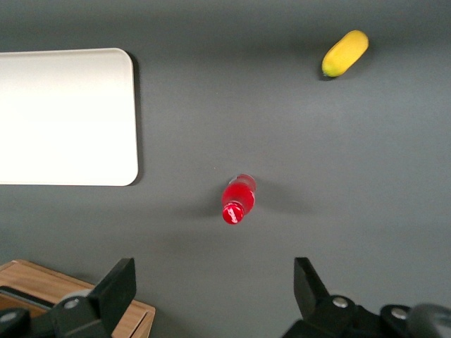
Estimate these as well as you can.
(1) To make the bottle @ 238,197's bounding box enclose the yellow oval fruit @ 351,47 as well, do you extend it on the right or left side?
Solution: right
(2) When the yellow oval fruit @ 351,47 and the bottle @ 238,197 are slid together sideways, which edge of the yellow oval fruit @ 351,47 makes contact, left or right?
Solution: left
